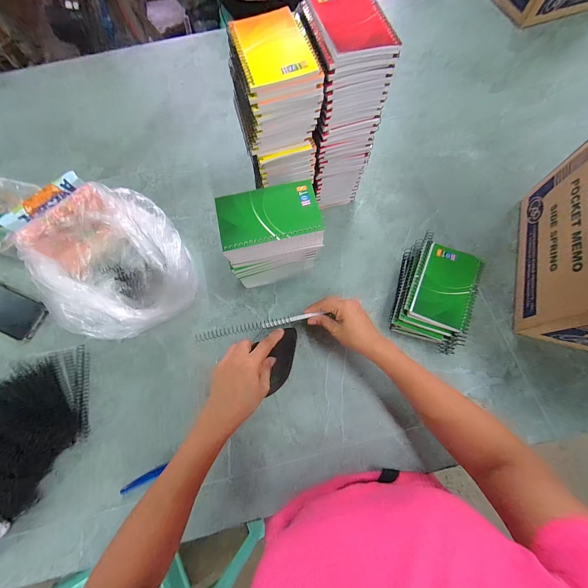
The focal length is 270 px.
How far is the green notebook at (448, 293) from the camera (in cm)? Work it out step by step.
Edge pixels: (458, 250), (432, 325)
True size ≈ 12.6 cm
Size in pixels = √((458 - 432)² + (325 - 250)²) = 79 px
Depth = focal length × true size / size in pixels = 270 × 12.6 / 79 = 43.1 cm
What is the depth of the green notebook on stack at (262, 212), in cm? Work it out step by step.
Edge pixels: (218, 225), (317, 203)
True size ≈ 13.2 cm
Size in pixels = √((317 - 218)² + (225 - 203)²) = 101 px
Depth = focal length × true size / size in pixels = 270 × 13.2 / 101 = 35.3 cm
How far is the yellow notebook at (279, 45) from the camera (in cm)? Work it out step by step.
Edge pixels: (252, 16), (279, 89)
True size ≈ 9.3 cm
Size in pixels = √((279 - 252)² + (89 - 16)²) = 78 px
Depth = focal length × true size / size in pixels = 270 × 9.3 / 78 = 32.2 cm
